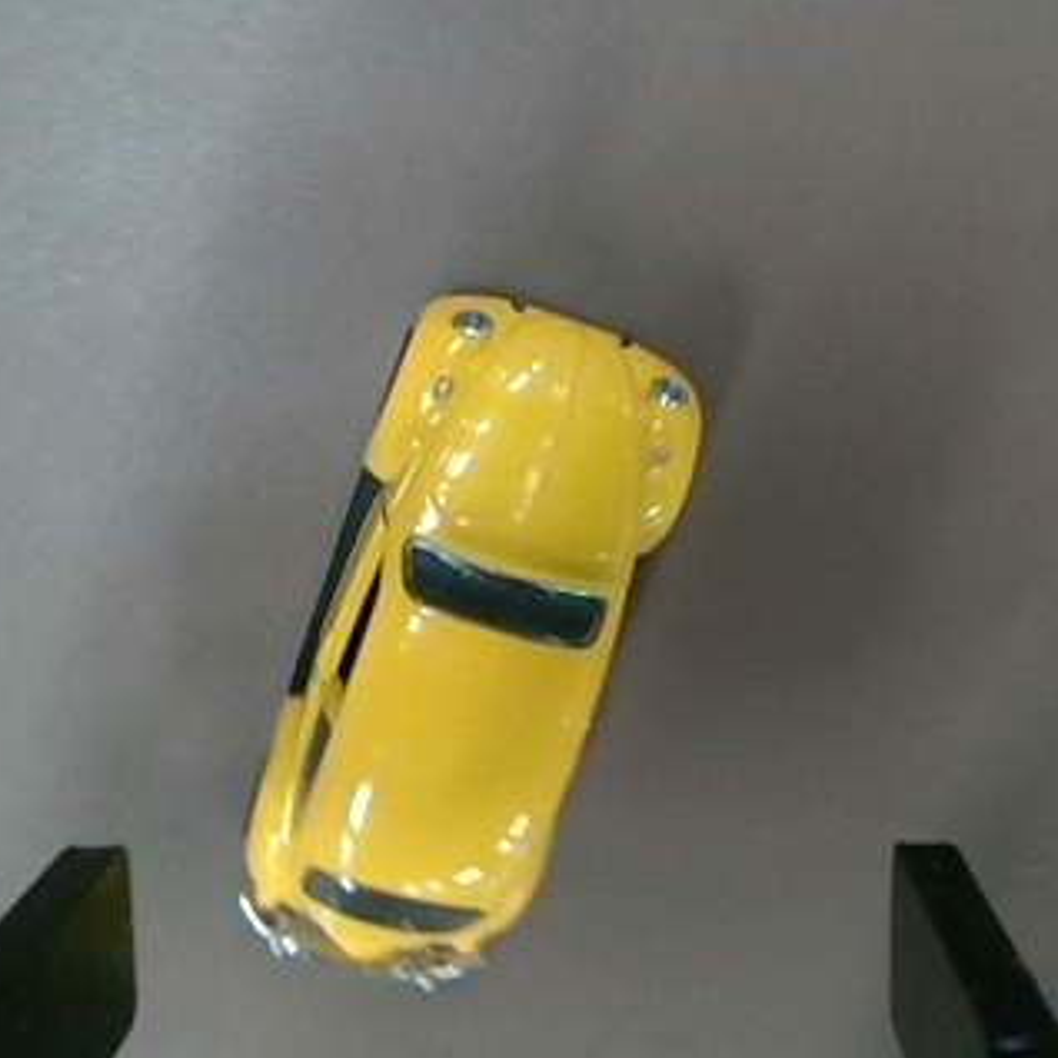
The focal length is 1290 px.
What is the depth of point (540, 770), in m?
0.183
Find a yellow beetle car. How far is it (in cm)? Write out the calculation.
Position in the image: (530, 457)
Endpoints: (362, 966), (576, 322)
Size in pixels = sqrt((576 - 362)**2 + (966 - 322)**2) = 679 px
Actual size ~ 10.4 cm
Distance from the camera = focal length * actual size / size in pixels = 1290 * 10.4 / 679 = 19.8 cm
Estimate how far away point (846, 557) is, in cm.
21.9
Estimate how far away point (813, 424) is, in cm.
21.4
